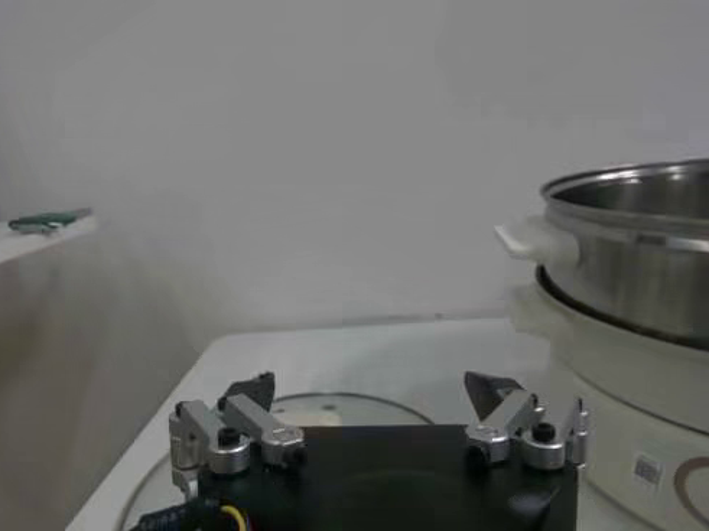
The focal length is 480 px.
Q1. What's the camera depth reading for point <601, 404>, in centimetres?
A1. 33.3 cm

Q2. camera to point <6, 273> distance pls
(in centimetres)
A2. 73.0 cm

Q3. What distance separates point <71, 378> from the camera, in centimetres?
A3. 77.7 cm

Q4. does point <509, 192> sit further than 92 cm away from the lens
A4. No

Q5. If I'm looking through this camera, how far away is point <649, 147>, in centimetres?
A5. 62.8 cm

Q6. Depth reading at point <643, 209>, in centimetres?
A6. 46.3 cm

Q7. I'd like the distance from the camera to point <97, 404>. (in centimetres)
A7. 78.9 cm

